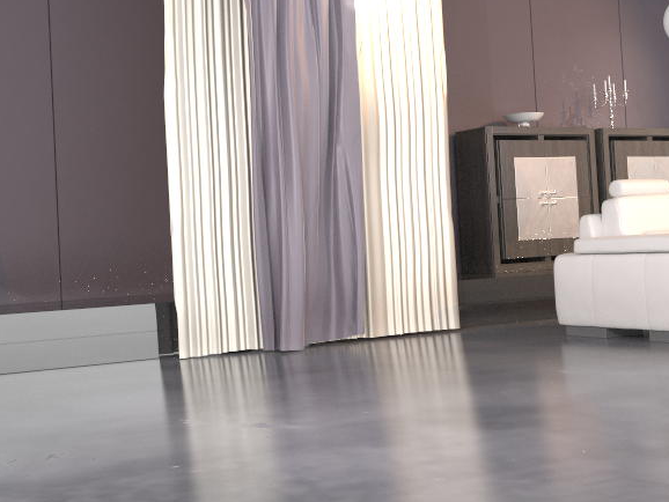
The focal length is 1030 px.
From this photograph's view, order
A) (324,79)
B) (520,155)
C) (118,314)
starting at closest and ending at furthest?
(118,314)
(324,79)
(520,155)

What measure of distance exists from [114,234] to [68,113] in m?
0.81

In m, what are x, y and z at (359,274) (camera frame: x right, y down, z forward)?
(0.14, 0.13, 5.81)

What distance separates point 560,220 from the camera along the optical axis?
793cm

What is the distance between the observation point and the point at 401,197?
6.22 meters

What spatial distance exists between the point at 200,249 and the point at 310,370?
1.13m

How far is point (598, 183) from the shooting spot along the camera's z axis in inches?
326

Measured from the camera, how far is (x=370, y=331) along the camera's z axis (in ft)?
19.9

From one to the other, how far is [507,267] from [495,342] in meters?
2.11

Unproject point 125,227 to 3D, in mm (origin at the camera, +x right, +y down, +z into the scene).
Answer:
(-1336, -151, 6475)

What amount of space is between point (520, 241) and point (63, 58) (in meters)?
3.56

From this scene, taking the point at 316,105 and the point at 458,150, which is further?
the point at 458,150

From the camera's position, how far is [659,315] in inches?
208

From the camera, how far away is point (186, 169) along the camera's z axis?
17.9ft

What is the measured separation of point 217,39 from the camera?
557 cm

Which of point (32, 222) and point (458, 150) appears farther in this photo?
point (458, 150)

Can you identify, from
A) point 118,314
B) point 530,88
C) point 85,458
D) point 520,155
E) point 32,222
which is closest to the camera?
point 85,458

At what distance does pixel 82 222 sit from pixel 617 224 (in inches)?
125

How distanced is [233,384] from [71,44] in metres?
2.98

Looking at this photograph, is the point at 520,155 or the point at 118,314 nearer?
the point at 118,314

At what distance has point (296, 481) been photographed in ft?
8.22

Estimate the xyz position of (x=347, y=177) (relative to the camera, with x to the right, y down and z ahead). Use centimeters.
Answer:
(7, -42, 585)

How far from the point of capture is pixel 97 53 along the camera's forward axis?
6396 mm
